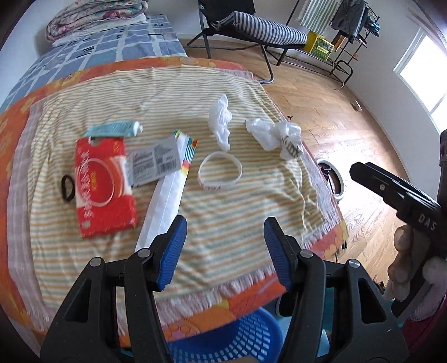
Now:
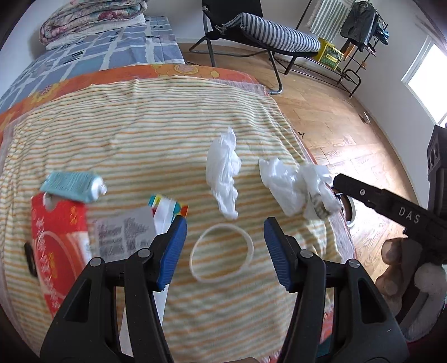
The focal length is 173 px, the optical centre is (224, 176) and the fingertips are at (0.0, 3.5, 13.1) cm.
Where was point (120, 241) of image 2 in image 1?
[151, 160]
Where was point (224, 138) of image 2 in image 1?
[220, 99]
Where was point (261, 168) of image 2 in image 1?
[247, 124]
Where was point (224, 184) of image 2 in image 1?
[220, 125]
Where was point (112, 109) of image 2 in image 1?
[137, 87]
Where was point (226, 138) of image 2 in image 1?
[221, 99]
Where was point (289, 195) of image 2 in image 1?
[265, 136]
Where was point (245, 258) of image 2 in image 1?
[236, 177]
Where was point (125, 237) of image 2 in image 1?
[155, 156]
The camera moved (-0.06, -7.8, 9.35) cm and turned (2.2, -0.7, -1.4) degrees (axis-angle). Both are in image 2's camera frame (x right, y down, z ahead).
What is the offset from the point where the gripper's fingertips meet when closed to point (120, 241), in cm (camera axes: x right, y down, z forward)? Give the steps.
Same point in image 1: (151, 160)
Lens distortion: too large to triangulate
Estimated depth ≈ 13.3 cm
Right of the camera ≈ -9.9 cm
Down from the camera ≈ 6.2 cm
Offset = (right, down, depth) − fingertips = (-9.9, 6.2, 13.3) − (0.0, 3.5, 13.1) = (-9.9, 2.7, 0.2) cm
Between the fingers? no
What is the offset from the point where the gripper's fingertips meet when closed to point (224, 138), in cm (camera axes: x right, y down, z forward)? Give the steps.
Same point in image 1: (220, 99)
Lens distortion: too large to triangulate
Estimated depth ≈ 18.0 cm
Right of the camera = (x − centre x) × depth ÷ focal length = (224 − 224) × 18.0 ÷ 173 = 0.0 cm
Down from the camera = (y − centre y) × depth ÷ focal length = (138 − 176) × 18.0 ÷ 173 = -4.0 cm
Offset = (right, down, depth) − fingertips = (0.0, -4.0, 18.0) − (0.0, 3.5, 13.1) = (0.0, -7.5, 4.9) cm
Between the fingers? no
